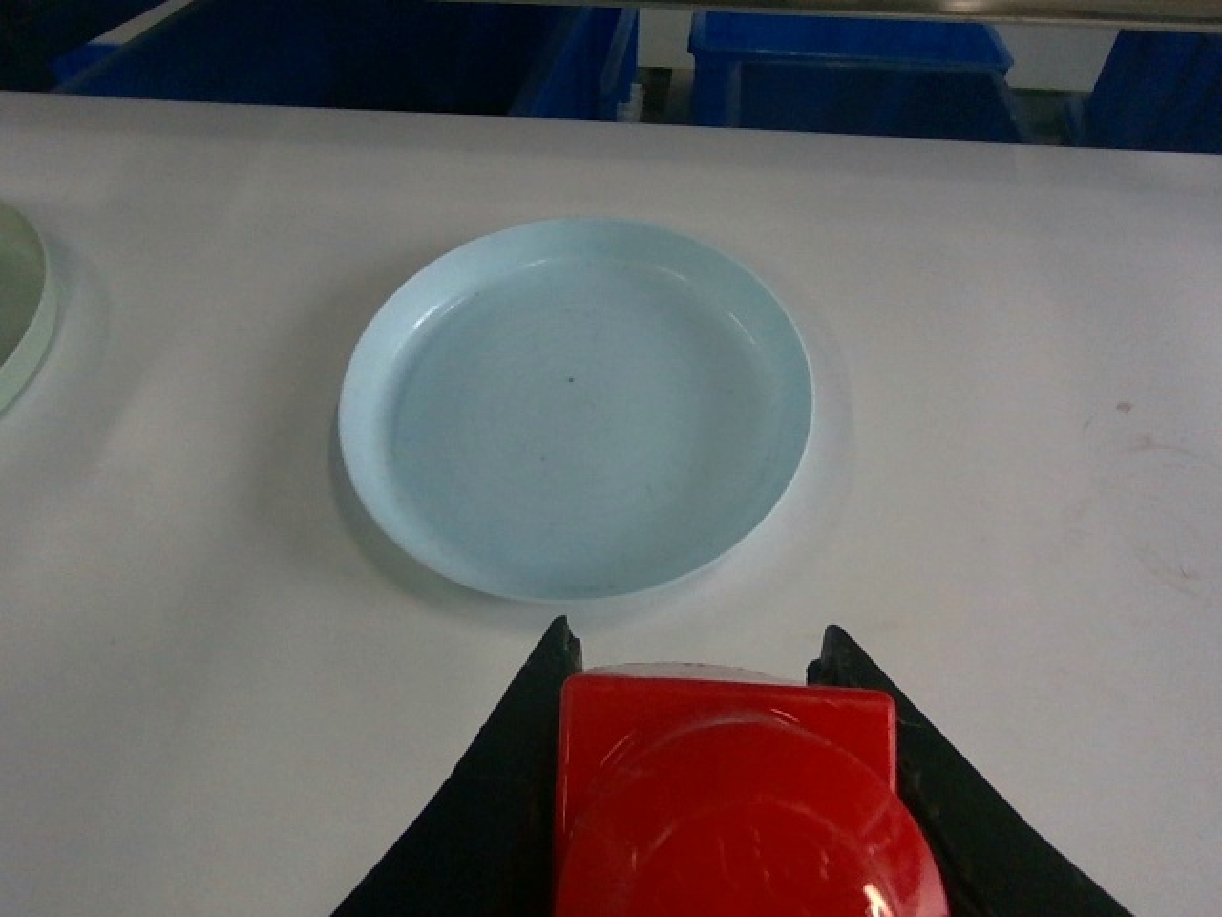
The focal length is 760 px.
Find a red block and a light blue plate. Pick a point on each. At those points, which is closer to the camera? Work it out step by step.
Red block: pixel (726, 812), depth ≈ 6.2 cm
Light blue plate: pixel (575, 402), depth ≈ 31.1 cm
Compare the depths: 6.2 < 31.1
Closer: red block
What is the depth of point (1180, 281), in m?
0.350
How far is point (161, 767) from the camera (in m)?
0.243
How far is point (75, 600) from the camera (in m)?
0.272
